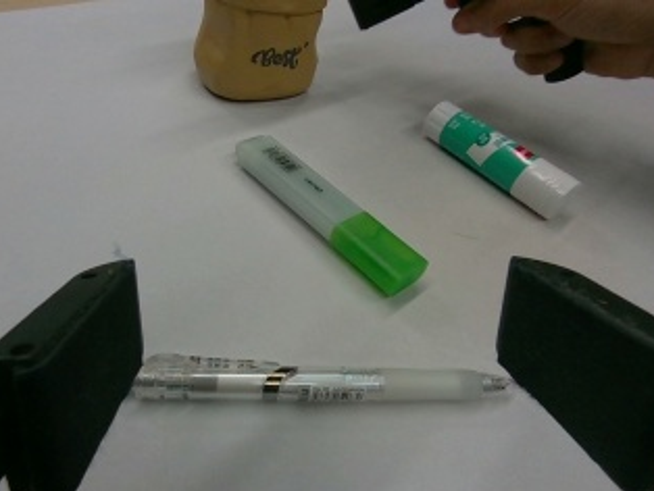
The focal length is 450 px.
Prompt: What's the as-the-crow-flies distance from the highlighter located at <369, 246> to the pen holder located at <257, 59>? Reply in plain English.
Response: Close to 15.1 cm.

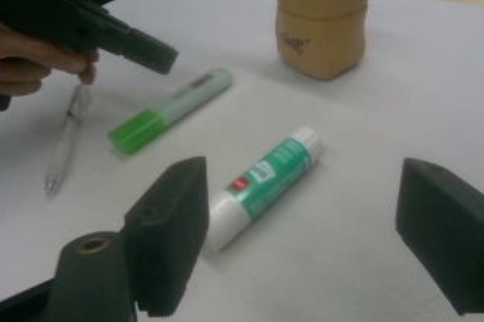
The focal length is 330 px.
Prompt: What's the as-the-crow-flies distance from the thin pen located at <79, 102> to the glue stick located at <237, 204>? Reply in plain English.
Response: Close to 22.0 cm.

